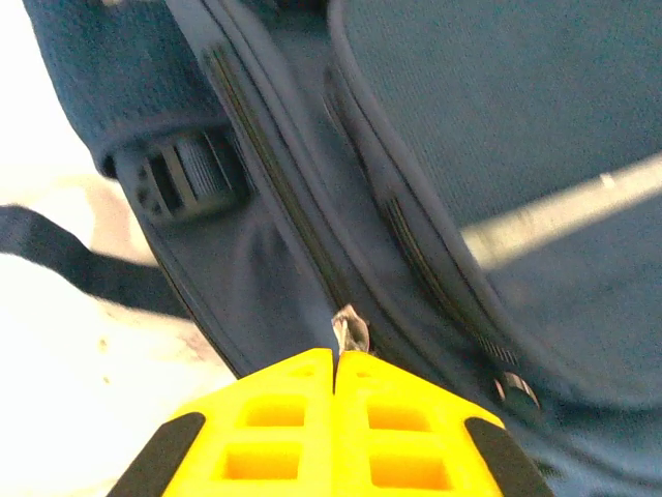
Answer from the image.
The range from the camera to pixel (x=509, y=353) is 9.4 cm.
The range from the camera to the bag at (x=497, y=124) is 10.5 cm.
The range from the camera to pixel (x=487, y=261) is 9.6 cm.
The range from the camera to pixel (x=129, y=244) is 19.4 cm.
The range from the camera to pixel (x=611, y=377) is 9.6 cm.
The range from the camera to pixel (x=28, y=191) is 18.3 cm.
